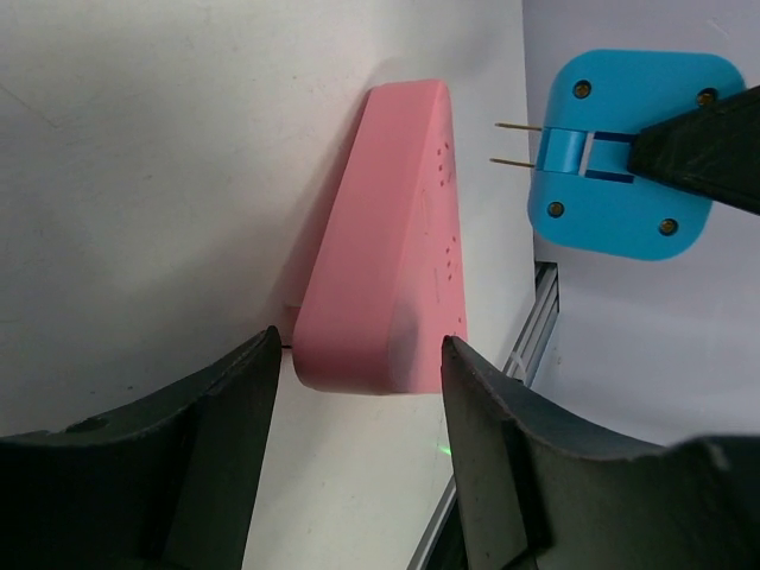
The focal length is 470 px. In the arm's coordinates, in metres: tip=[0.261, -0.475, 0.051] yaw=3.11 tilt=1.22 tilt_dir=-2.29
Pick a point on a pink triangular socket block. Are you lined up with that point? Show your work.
Pink triangular socket block: pixel (384, 299)
Going straight down, the gripper lands at: (359, 343)
Error right in the image ~ -0.001 m
Error up in the image ~ 0.015 m
Image right, in the arm's axes = (cos(yaw), sin(yaw)) = (cos(3.11), sin(3.11)) = (-1.000, 0.032)
Image up, in the arm's axes = (-sin(yaw), cos(yaw)) = (-0.032, -1.000)
Move = error right * image right + error up * image up = -0.001 * (-1.000, 0.032) + 0.015 * (-0.032, -1.000) = (0.001, -0.015) m
Goal = tip + move = (0.261, -0.475) + (0.001, -0.015) = (0.262, -0.490) m
Distance to move = sqrt(0.001**2 + (-0.015)**2) = 0.015 m
Lined up (within 0.02 m)? 0.015 < 0.02, so yes
